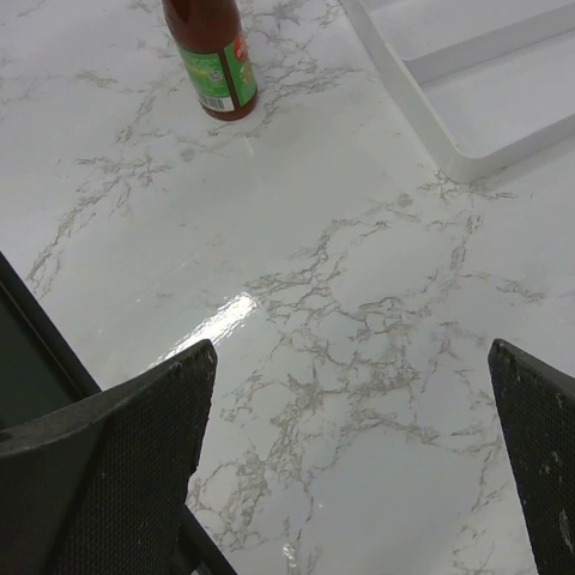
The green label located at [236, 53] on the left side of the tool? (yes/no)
yes
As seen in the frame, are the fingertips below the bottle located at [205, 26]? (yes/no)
yes
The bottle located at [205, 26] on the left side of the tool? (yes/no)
yes
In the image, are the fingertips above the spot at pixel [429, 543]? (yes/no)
yes
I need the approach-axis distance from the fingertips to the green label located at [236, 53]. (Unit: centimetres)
29.1 centimetres
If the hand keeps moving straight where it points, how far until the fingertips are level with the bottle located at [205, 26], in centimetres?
27.1 centimetres
